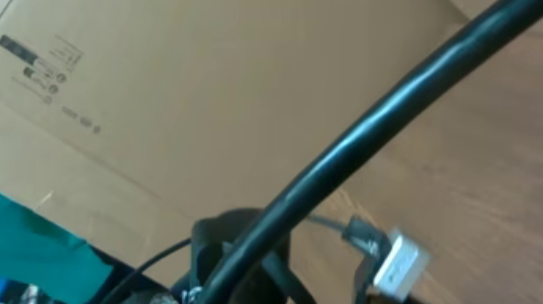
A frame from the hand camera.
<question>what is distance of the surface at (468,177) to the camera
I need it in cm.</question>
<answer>roughly 76.7cm</answer>
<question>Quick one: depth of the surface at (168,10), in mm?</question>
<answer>roughly 885mm</answer>
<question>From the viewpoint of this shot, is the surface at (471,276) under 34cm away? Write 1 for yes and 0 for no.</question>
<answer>0</answer>
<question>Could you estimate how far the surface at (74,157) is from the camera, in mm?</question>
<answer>roughly 920mm</answer>
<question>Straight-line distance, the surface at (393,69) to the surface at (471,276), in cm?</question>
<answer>roughly 48.7cm</answer>
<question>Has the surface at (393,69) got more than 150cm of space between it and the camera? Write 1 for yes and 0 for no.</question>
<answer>0</answer>
